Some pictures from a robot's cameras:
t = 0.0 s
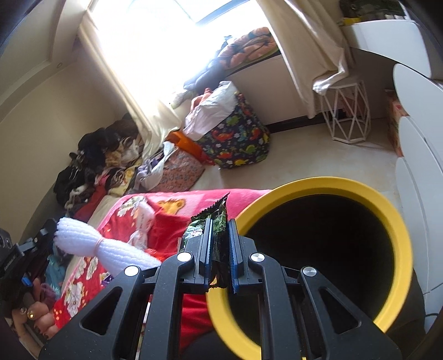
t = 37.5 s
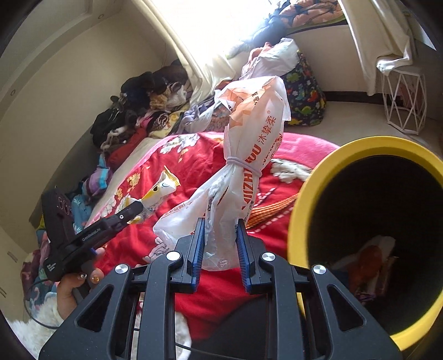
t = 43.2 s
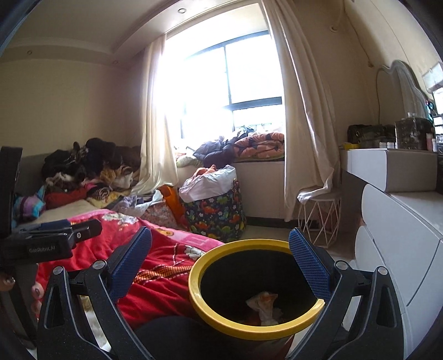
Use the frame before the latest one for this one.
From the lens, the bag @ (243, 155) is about 12.4 cm away.
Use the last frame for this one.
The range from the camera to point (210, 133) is 255.1 cm.
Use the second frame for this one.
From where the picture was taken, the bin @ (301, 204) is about 17.6 cm away.
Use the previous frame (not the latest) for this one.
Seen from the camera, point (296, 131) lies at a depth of 110.8 cm.
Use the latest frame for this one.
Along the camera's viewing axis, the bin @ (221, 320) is 17.4 cm out.
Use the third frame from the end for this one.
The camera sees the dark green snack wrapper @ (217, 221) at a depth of 11.6 cm.
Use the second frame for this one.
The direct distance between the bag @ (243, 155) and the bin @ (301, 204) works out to 10.1 cm.
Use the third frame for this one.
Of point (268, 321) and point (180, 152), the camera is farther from point (180, 152).
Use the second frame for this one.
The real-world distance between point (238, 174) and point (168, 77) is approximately 191.4 cm.
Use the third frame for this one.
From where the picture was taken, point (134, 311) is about 20.5 cm away.
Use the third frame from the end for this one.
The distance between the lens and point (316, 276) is 6.1 cm.
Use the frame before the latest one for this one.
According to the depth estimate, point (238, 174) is 12.3 cm from the camera.
